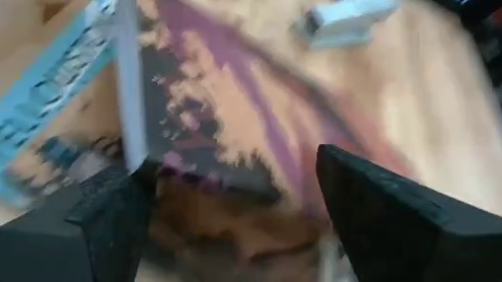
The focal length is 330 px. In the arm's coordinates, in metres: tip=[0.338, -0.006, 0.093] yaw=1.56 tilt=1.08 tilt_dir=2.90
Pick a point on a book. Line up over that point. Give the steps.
Book: pixel (58, 102)
Where the gripper would land: (155, 242)
Offset right in the image ≈ -0.071 m
Offset up in the image ≈ 0.065 m
Image right, in the arm's axes = (cos(yaw), sin(yaw)) = (cos(1.56), sin(1.56)) = (0.011, 1.000)
Image up, in the arm's axes = (-sin(yaw), cos(yaw)) = (-1.000, 0.011)
Move = offset right × image right + offset up × image up = -0.071 × (0.011, 1.000) + 0.065 × (-1.000, 0.011) = (-0.066, -0.070) m
Goal = tip + move = (0.338, -0.006) + (-0.066, -0.070) = (0.272, -0.076) m
Length of the move = √((-0.066)² + (-0.070)²) = 0.096 m
Lined up before moving (within 0.02 m)? 0.096 ≥ 0.02, so no
